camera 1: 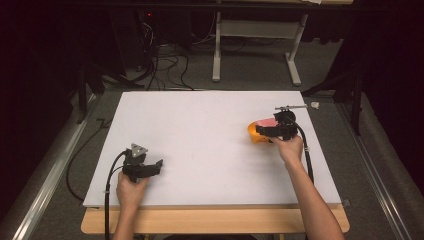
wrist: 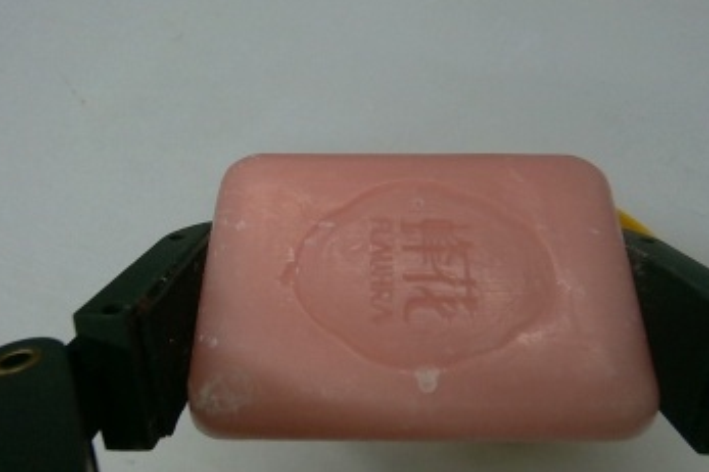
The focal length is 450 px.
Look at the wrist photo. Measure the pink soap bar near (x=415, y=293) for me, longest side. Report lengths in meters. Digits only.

0.076

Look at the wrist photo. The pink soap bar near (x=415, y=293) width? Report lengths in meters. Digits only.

0.050

